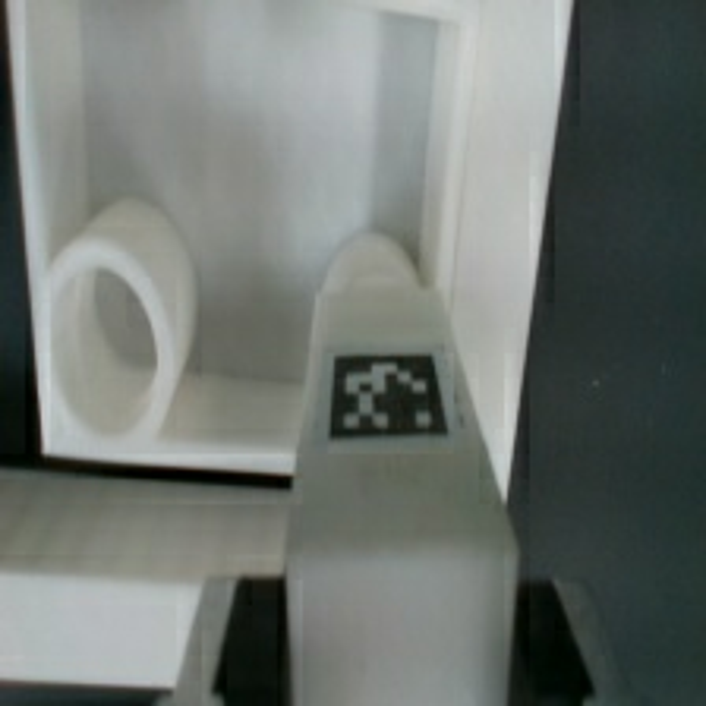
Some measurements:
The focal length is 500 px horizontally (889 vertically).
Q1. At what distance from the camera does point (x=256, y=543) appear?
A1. 0.151 metres

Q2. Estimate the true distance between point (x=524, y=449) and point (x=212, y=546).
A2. 0.103 metres

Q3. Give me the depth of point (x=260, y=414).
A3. 0.146 metres

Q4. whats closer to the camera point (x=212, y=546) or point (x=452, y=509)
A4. point (x=452, y=509)

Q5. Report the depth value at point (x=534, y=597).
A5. 0.079 metres

